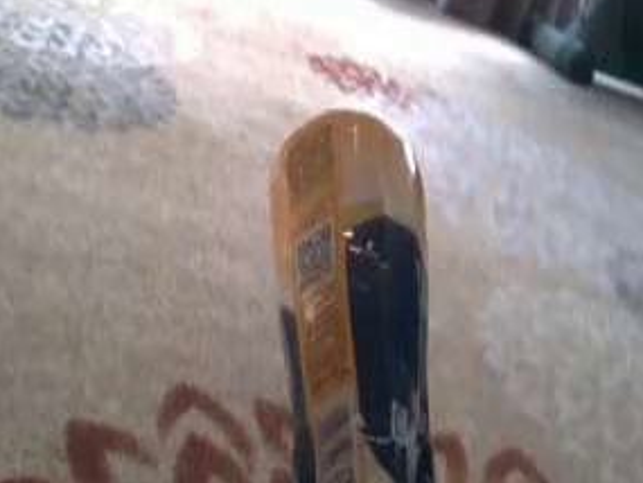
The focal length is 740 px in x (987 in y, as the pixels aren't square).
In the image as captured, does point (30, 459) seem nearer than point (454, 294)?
Yes

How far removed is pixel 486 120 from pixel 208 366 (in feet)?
3.165

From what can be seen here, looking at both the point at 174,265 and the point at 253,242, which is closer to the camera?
the point at 174,265

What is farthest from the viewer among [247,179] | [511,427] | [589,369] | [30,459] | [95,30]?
[95,30]

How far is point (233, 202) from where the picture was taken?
733mm

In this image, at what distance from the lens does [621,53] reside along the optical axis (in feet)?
7.366

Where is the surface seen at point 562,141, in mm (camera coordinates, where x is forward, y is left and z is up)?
(1424, -465, 144)

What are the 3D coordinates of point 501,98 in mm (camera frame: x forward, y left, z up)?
(1562, -379, 224)

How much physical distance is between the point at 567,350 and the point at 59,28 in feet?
2.429

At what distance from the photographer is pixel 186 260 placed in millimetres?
616

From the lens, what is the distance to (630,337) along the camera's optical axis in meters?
0.770

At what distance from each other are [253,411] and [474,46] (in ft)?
5.530

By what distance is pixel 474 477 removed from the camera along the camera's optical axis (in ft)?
1.621

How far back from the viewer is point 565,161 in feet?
4.250

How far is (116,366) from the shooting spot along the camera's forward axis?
1.557 feet

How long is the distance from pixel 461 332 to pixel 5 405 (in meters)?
0.392

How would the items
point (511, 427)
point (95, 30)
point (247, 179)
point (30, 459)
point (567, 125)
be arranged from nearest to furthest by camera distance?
point (30, 459) < point (511, 427) < point (247, 179) < point (95, 30) < point (567, 125)

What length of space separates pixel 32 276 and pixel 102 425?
143 millimetres

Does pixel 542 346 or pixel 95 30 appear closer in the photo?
pixel 542 346

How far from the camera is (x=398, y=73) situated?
57.47 inches

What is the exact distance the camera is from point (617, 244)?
1005 mm

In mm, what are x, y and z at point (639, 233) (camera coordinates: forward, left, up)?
(1089, -473, 8)

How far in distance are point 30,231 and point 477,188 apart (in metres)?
0.621
